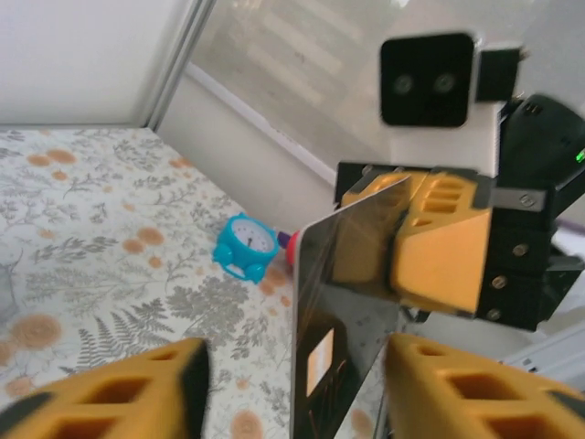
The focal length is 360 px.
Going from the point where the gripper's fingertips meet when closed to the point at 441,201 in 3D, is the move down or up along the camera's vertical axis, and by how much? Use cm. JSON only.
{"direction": "up", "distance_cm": 4.1}

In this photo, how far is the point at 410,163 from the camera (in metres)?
0.184

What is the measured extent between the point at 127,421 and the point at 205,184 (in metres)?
0.736

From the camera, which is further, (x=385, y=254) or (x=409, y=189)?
(x=409, y=189)

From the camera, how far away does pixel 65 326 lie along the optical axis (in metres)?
0.368

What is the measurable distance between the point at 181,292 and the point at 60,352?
168 millimetres

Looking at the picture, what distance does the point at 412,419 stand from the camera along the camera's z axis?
0.235 feet

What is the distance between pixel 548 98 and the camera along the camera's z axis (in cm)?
21.3

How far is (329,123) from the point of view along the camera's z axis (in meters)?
0.773

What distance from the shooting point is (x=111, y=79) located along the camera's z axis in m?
0.736

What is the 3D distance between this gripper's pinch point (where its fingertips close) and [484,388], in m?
0.044

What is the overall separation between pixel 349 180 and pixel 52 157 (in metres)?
0.553

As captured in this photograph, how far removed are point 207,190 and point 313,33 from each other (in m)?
0.394

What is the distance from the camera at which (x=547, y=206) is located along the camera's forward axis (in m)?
0.159

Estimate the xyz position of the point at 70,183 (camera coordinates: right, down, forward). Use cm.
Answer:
(-32.9, -5.5, 53.8)

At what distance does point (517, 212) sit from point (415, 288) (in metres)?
0.091

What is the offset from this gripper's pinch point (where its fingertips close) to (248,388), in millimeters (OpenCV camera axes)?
(-51, 168, 338)

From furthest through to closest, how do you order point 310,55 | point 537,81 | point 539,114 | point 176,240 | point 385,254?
point 310,55, point 537,81, point 176,240, point 539,114, point 385,254

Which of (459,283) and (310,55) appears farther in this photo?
(310,55)

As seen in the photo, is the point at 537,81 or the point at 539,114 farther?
the point at 537,81

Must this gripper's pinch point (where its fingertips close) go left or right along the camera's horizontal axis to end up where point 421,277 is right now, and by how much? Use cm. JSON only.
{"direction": "right", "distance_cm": 3.8}

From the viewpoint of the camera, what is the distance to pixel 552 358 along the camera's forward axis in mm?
378

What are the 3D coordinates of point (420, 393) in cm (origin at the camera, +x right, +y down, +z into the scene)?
(2.5, 3.3, 6.8)

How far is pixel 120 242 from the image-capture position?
1.644ft

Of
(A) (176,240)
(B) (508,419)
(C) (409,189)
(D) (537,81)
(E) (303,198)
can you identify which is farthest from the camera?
(E) (303,198)

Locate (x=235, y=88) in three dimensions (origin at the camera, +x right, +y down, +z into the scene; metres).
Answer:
(-0.124, -0.307, 0.838)
